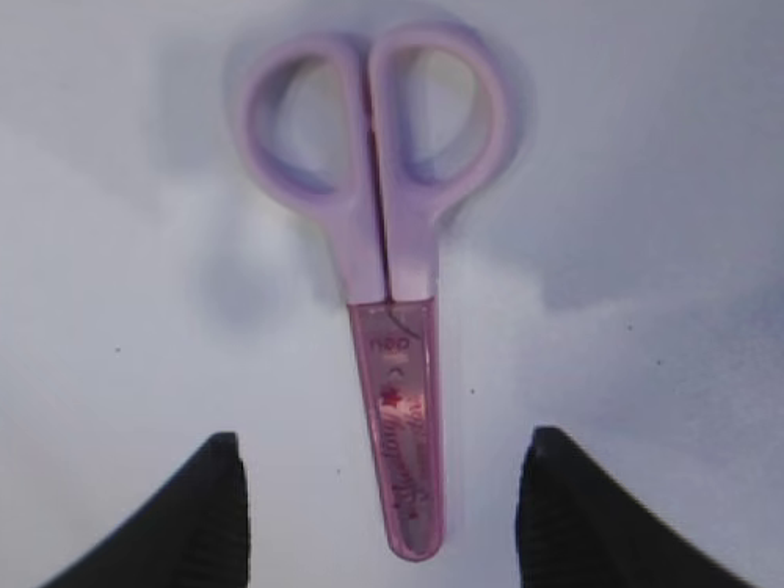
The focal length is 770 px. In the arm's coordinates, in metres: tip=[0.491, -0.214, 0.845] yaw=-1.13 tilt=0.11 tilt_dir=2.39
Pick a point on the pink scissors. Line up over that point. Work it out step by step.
Pink scissors: pixel (380, 273)
Spot straight below the gripper: (396, 315)
Offset right in the image ~ -0.003 m
Offset up in the image ~ 0.009 m
Image right, in the arm's axes = (cos(yaw), sin(yaw)) = (cos(-1.13), sin(-1.13)) = (0.427, -0.904)
Image up, in the arm's axes = (-sin(yaw), cos(yaw)) = (0.904, 0.427)
Move = offset right * image right + offset up * image up = -0.003 * (0.427, -0.904) + 0.009 * (0.904, 0.427) = (0.007, 0.007) m
Goal = tip + move = (0.491, -0.214) + (0.007, 0.007) = (0.498, -0.207) m
Distance to move = sqrt(0.007**2 + 0.007**2) = 0.010 m
Already lined up (within 0.02 m)? 0.010 < 0.02, so yes
